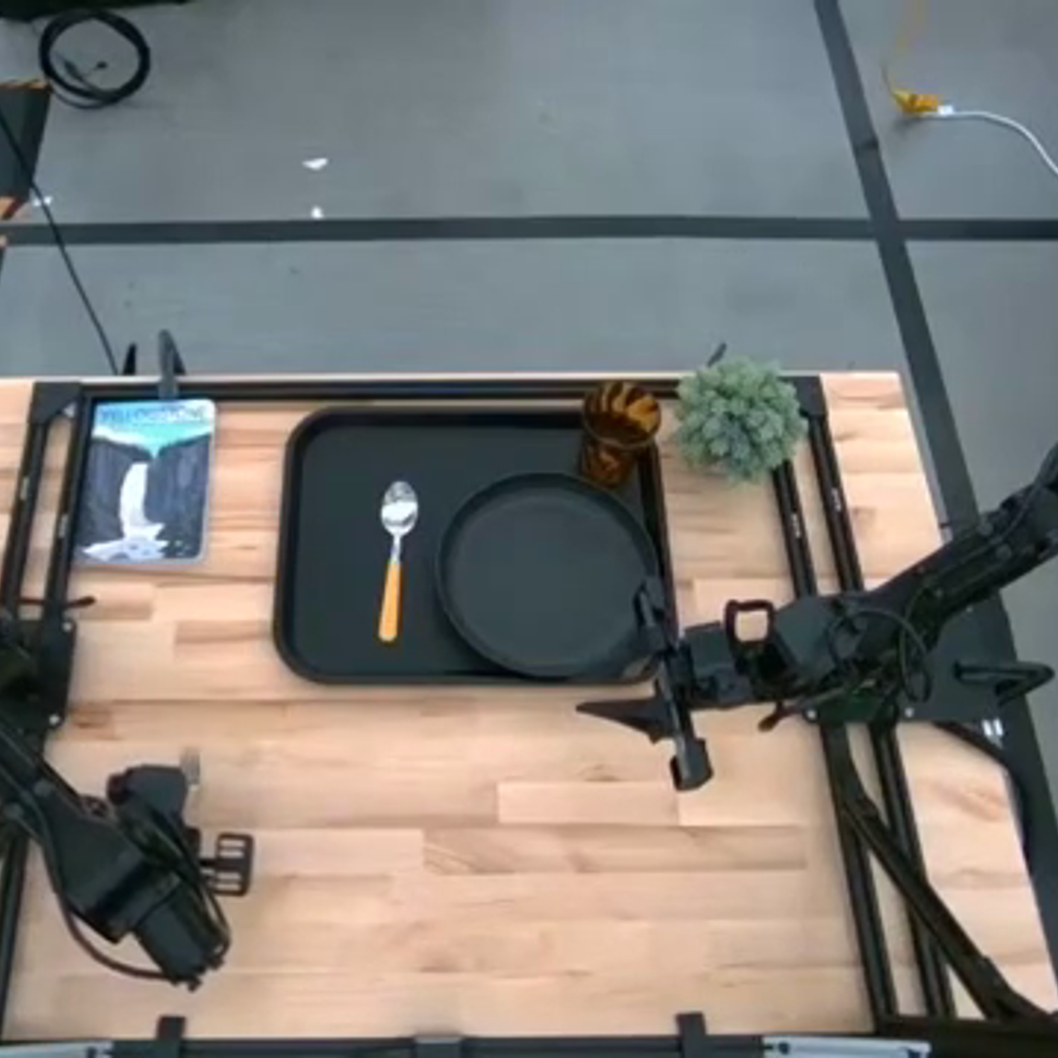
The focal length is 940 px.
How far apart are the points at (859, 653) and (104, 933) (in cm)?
66.1
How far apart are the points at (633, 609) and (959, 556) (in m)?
0.27
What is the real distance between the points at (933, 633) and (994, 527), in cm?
17.9
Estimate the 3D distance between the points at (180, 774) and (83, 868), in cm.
18.8
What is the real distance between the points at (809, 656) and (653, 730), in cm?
15.0
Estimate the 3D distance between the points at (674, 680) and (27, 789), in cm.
52.1
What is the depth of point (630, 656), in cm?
81.7
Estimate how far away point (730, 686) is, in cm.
74.0
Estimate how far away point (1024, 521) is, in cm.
72.7
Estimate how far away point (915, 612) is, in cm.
78.3
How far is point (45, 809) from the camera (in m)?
0.68
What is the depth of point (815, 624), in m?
0.74
